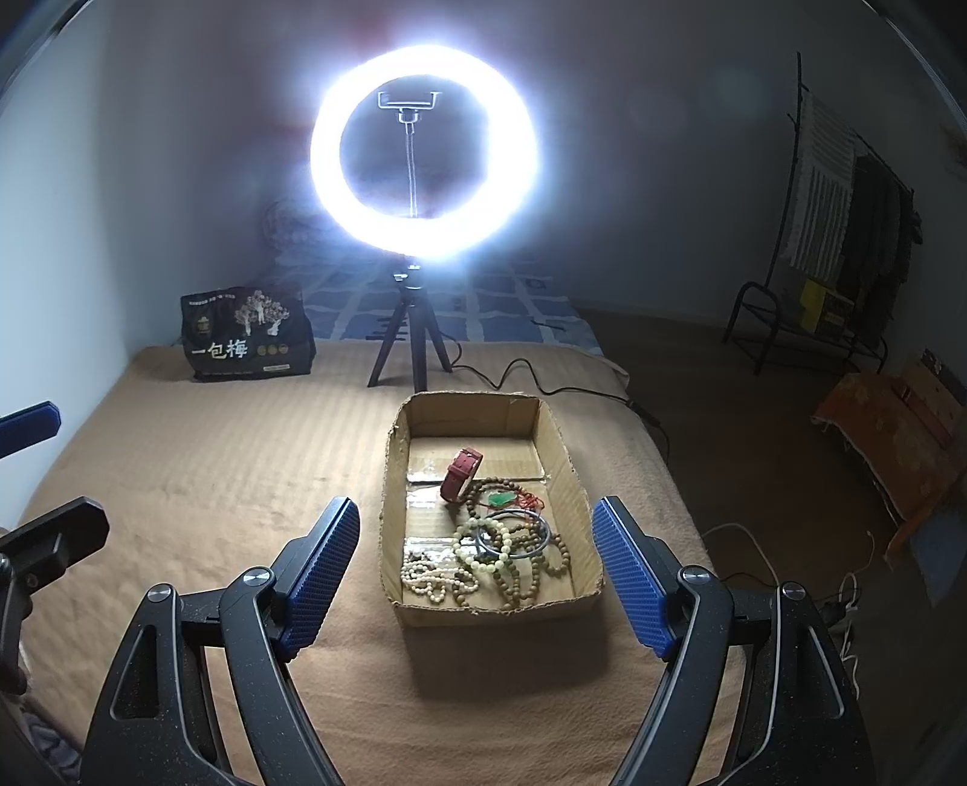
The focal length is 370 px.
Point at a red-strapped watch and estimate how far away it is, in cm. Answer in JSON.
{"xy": [462, 475], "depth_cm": 35.0}
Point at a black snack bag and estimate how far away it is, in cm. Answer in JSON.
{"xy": [248, 338], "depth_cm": 52.2}
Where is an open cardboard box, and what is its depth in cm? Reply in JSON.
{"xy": [575, 483], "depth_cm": 34.7}
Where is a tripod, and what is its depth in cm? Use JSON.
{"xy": [418, 328], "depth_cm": 47.9}
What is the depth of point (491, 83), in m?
0.286
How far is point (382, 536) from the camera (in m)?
0.281
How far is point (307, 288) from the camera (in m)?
0.937
